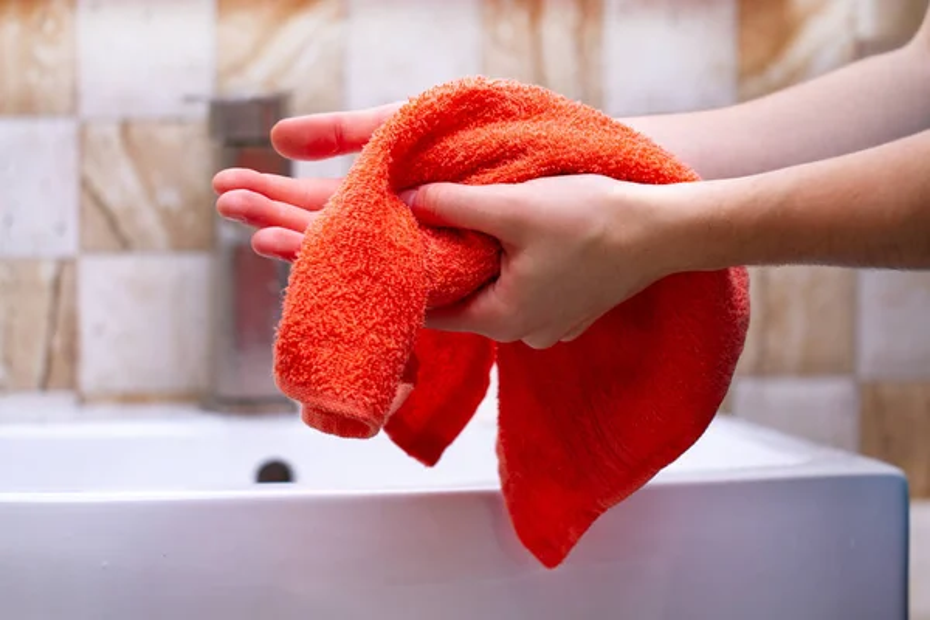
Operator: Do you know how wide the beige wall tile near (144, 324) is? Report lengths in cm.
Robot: 9 centimetres
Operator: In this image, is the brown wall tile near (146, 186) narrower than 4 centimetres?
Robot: No
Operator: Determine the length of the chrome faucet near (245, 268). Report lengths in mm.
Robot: 198 millimetres
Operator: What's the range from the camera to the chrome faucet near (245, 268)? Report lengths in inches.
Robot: 32 inches
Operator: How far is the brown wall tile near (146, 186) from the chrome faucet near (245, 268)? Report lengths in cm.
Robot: 10 centimetres
